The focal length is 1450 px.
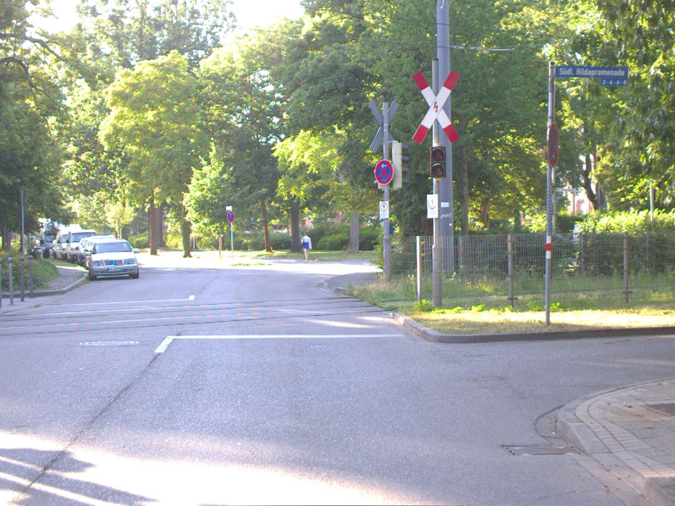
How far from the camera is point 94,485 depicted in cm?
901

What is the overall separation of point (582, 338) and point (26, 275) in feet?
71.3

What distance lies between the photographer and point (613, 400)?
12549mm

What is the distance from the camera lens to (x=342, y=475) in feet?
30.3

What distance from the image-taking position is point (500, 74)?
124ft

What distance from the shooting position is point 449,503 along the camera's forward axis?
8.31 metres

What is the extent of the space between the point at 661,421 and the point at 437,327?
9.97 meters

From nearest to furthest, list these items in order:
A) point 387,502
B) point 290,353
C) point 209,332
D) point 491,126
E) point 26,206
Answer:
point 387,502, point 290,353, point 209,332, point 491,126, point 26,206

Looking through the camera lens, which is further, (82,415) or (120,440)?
(82,415)

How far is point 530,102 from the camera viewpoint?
39620mm

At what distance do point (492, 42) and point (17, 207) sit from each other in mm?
22577

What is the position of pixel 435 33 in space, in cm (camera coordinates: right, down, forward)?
(257, -575, 3811)

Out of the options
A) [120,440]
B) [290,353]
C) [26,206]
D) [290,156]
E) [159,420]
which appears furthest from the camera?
[290,156]

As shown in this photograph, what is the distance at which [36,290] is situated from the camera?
121ft

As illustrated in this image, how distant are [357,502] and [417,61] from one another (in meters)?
29.5

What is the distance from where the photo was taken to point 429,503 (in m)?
8.37

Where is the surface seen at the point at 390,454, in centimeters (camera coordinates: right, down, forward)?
(37, 142, 1022)

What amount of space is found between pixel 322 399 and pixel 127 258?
3873 centimetres

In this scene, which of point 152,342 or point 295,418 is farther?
point 152,342

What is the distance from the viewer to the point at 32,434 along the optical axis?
37.4 feet

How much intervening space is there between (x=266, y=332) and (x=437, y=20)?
17.9 metres

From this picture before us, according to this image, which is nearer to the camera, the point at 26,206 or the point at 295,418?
the point at 295,418

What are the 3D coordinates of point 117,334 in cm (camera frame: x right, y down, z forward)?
(-329, 120, 2161)
